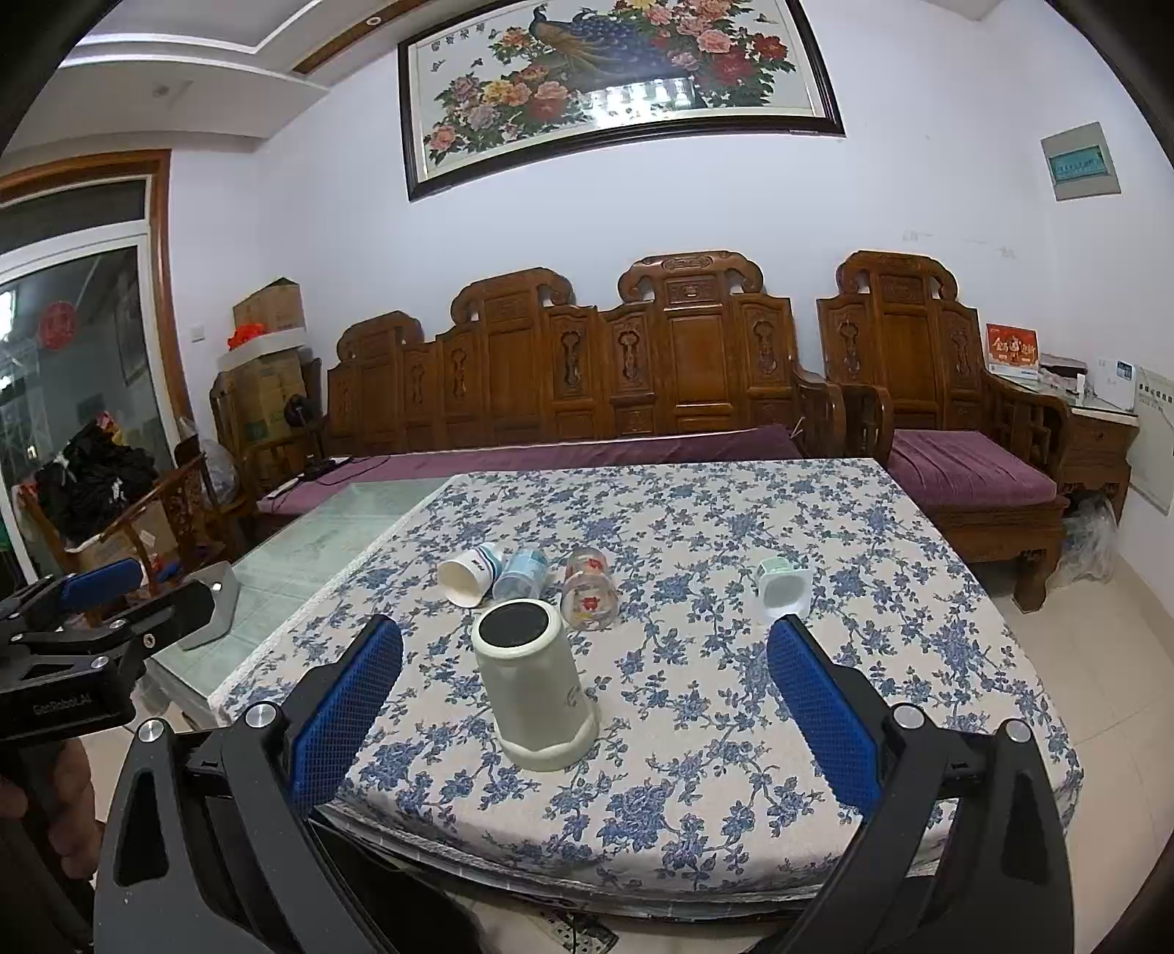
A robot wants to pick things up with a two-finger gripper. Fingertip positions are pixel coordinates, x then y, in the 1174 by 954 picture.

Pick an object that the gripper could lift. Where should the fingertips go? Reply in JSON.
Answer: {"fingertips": [[469, 676], [582, 645]]}

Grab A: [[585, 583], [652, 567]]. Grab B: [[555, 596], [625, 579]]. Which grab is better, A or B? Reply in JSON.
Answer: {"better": "B", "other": "finger_hits_object"}

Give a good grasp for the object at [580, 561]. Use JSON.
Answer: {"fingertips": [[555, 583], [622, 580]]}

